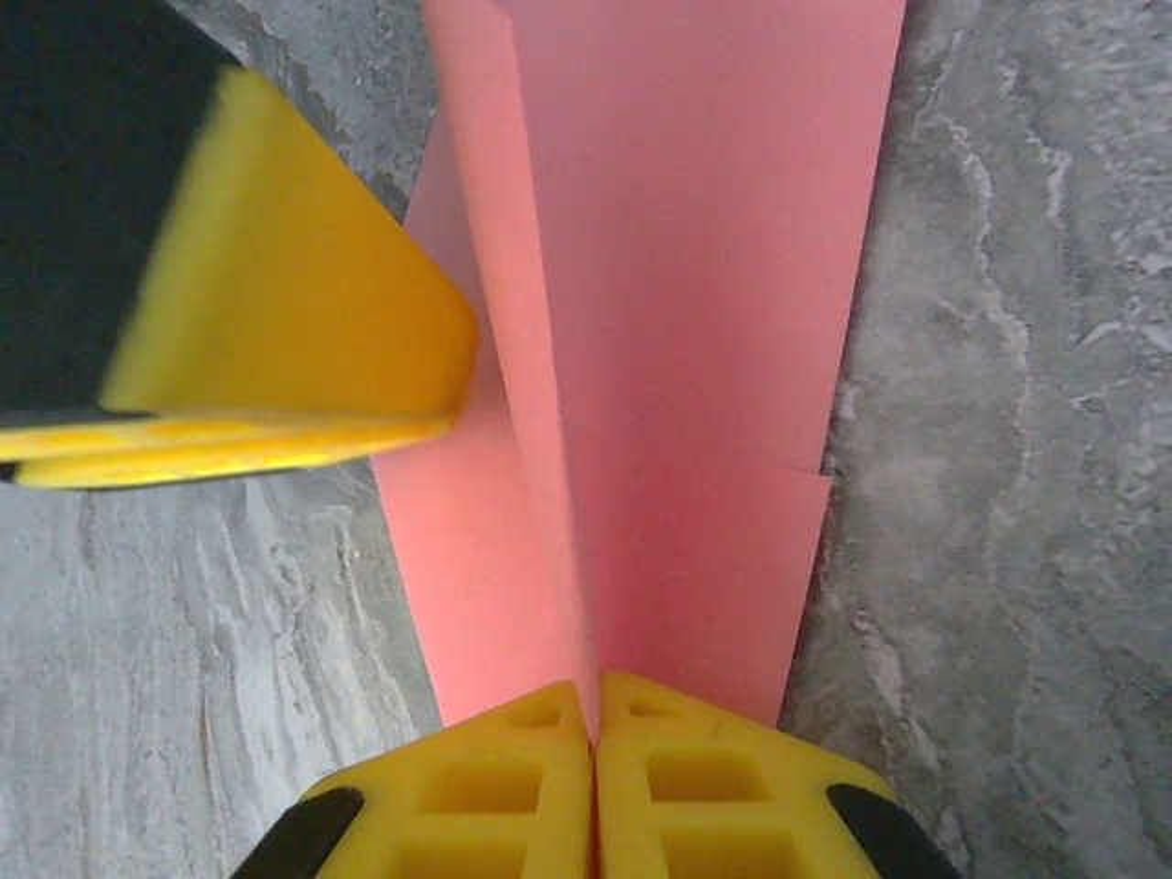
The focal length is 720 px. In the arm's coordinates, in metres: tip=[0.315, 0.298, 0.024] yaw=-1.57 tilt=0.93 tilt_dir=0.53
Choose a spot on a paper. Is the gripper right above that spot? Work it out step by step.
Paper: pixel (665, 156)
Going straight down, the gripper lands at: (626, 708)
Offset right in the image ≈ 0.015 m
Offset up in the image ≈ 0.080 m
Image right, in the arm's axes = (cos(yaw), sin(yaw)) = (cos(-1.57), sin(-1.57)) = (0.001, -1.000)
Image up, in the arm's axes = (-sin(yaw), cos(yaw)) = (1.000, 0.001)
Move = offset right × image right + offset up × image up = 0.015 × (0.001, -1.000) + 0.080 × (1.000, 0.001) = (0.080, -0.015) m
Goal = tip + move = (0.315, 0.298) + (0.080, -0.015) = (0.395, 0.283) m
Distance to move = √(0.080² + (-0.015)²) = 0.081 m
Lined up (within 0.02 m)? 0.081 ≥ 0.02, so no
